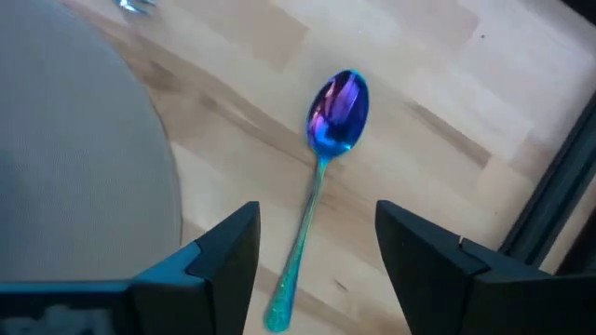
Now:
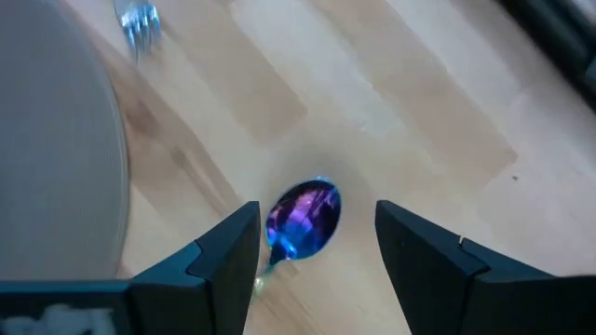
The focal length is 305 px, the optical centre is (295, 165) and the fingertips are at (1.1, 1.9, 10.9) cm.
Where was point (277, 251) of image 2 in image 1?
[321, 154]
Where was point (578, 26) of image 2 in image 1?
out of view
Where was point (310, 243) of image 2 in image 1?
[348, 135]
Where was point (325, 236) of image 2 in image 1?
[360, 125]
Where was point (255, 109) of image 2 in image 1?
[263, 39]
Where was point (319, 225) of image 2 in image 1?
[353, 116]
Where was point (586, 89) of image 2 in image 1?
out of view
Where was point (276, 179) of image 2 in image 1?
[299, 93]
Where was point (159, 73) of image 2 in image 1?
[164, 33]
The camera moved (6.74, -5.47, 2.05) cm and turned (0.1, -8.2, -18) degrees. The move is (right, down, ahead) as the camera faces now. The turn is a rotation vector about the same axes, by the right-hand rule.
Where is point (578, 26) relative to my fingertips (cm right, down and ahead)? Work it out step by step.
Match in image 1: out of view, so can't triangulate
Estimated depth ≈ 17.9 cm
Right of the camera ≈ 16.9 cm
Down from the camera ≈ -8.2 cm
Offset = (right, down, depth) - fingertips = (16.9, -8.2, 17.9) - (1.1, 1.9, 10.9) = (15.8, -10.1, 7.0) cm
If I closed now, would that point be between the fingertips? no
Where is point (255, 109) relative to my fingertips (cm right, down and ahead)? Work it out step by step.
Match in image 1: (263, 39)
Lens distortion: small
Without the rotation = (263, 39) rotated by (-0.1, 8.2, 18) degrees = (347, 42)
Disparity in x = 347 - 255 = 92 px
Pixels from centre = 347 - 295 = 52 px
Depth = (focal length * move right - pixels from centre * move ahead) / disparity = (305 * 6.74 - 52 * 2.05) / 92 = (2055.7 - 106.6) / 92 = 1949.1 / 92 = 21.2 cm
Right of the camera = (x - centre x) * depth / focal length = (255 - 295) * 21.2 / 305 = -2.8 cm
Down from the camera = (y - centre y) * depth / focal length = (109 - 165) * 21.2 / 305 = -3.9 cm
Offset = (right, down, depth) - fingertips = (-2.8, -3.9, 21.2) - (1.1, 1.9, 10.9) = (-3.9, -5.8, 10.3) cm
If I closed now, would that point be between the fingertips? no
